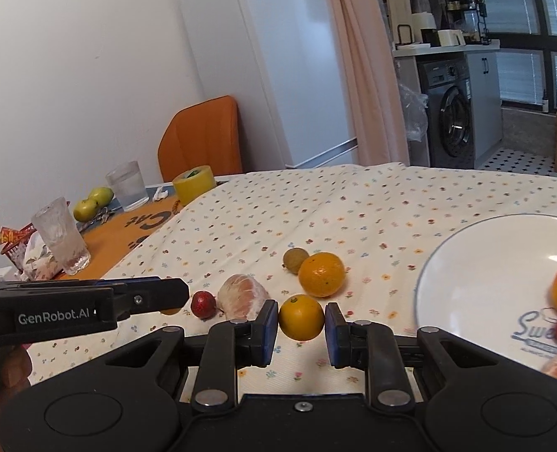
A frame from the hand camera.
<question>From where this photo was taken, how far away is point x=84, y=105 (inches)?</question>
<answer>roughly 41.5 inches</answer>
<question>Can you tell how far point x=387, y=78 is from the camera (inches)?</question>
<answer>roughly 43.3 inches</answer>
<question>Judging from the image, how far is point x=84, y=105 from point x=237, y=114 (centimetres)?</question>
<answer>roughly 67.5 centimetres</answer>
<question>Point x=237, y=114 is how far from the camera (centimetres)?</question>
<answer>roughly 111.4 centimetres</answer>
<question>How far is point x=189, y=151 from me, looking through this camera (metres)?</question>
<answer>roughly 1.255 metres</answer>
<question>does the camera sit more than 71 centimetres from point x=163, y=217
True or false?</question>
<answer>false</answer>
